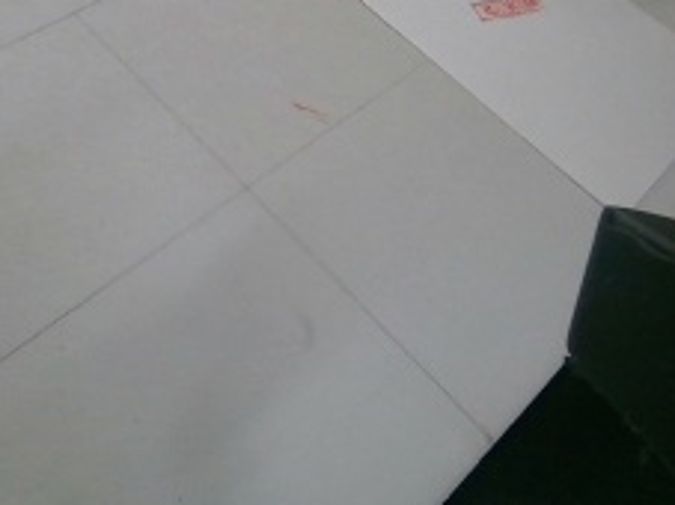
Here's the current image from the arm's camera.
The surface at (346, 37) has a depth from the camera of 25.5 cm.
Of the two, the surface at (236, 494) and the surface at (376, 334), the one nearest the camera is the surface at (236, 494).
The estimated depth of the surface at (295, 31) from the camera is 24.9 cm.
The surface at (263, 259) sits 19.8 cm from the camera.
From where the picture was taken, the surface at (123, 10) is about 22.9 cm away.
